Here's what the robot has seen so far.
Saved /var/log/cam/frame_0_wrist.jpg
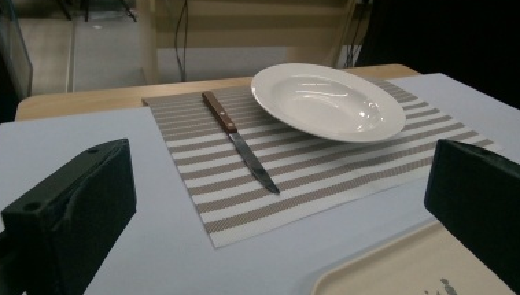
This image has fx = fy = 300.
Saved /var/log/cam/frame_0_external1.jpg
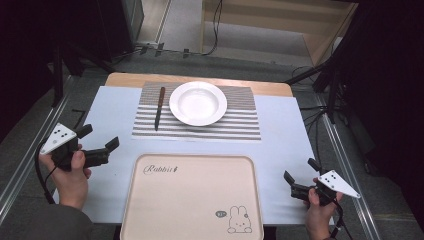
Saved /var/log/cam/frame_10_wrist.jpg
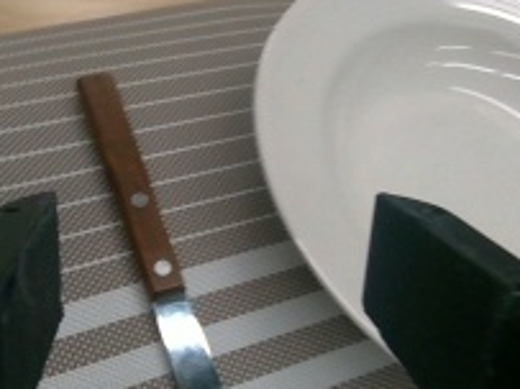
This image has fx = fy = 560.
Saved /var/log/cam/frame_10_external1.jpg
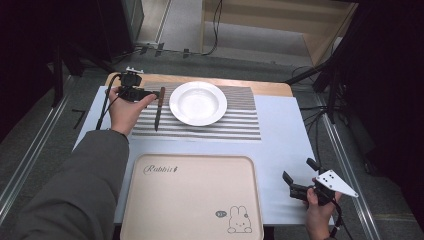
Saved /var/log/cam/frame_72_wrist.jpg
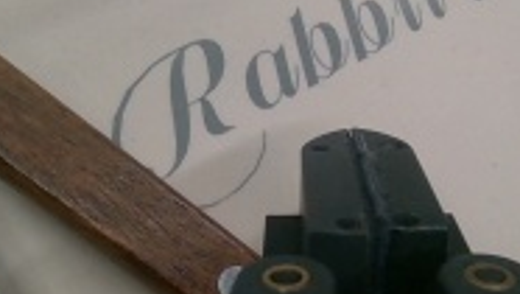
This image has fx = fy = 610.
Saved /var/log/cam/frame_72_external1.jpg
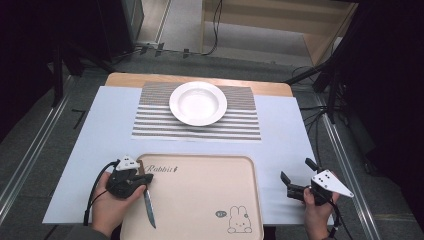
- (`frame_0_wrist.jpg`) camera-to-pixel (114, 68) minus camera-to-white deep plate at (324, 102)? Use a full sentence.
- Measured from the camera, pixel (114, 68) sits behind the white deep plate at (324, 102) by 147.6 centimeters.
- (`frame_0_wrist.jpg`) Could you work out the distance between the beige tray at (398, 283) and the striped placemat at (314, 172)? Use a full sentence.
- The vector from the beige tray at (398, 283) to the striped placemat at (314, 172) has a length of 13.6 centimeters.
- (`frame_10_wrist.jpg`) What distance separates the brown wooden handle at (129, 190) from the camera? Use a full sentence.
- The camera is separated from the brown wooden handle at (129, 190) by 20.3 centimeters.
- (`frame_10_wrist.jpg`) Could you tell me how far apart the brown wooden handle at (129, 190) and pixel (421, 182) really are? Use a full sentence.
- Going straight from the brown wooden handle at (129, 190) to pixel (421, 182) covers 12.6 centimeters.
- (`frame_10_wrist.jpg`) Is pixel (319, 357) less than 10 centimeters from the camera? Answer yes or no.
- no
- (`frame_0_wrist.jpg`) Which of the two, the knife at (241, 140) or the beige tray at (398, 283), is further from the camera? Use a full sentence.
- Comparing the beige tray at (398, 283) and the knife at (241, 140), the more distant object is the knife.
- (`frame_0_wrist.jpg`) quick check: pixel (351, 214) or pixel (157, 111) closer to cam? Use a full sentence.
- In the comparison between pixel (351, 214) and pixel (157, 111), the closer to the camera is pixel (351, 214).
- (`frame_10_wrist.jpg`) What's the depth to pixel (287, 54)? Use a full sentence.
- The distance from the camera to pixel (287, 54) is 22.8 centimeters.
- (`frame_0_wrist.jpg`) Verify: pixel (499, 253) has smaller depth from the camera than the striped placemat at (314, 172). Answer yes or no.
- yes
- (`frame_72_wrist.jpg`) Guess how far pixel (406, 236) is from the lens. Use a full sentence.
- From the lens, pixel (406, 236) is about 7.7 centimeters away.
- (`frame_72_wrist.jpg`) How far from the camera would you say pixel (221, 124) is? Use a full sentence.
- The distance from the camera to pixel (221, 124) is 12.0 centimeters.
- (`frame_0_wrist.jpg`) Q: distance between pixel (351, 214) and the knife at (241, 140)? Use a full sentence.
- The direct distance between pixel (351, 214) and the knife at (241, 140) works out to 14.7 centimeters.
